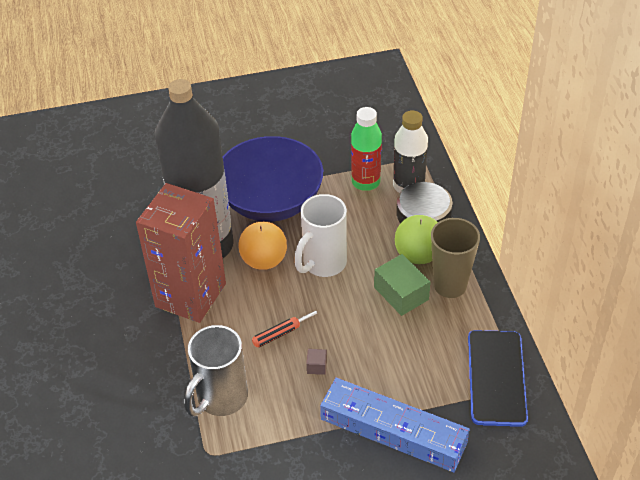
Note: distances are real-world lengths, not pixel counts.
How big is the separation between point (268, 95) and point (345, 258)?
41.5 centimetres

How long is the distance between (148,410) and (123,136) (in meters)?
0.554

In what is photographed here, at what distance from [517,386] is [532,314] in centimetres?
92.0

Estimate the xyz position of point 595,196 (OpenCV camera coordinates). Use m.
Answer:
(0.484, -0.076, 1.863)

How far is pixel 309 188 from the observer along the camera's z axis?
1.671 meters

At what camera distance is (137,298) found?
156.0 cm

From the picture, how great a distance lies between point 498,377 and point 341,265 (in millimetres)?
290

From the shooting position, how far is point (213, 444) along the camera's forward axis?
1391 millimetres

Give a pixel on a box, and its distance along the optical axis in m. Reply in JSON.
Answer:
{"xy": [182, 251], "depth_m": 1.411}

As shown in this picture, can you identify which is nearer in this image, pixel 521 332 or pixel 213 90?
pixel 521 332

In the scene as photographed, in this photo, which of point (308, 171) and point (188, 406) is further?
point (308, 171)

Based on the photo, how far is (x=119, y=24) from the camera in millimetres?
3448

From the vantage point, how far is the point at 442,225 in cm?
150.1

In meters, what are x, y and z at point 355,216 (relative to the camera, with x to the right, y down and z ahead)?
(0.055, -0.037, 1.656)

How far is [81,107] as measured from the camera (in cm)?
184.7

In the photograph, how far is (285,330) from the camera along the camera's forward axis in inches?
58.92

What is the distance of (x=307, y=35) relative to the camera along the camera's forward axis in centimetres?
338.4
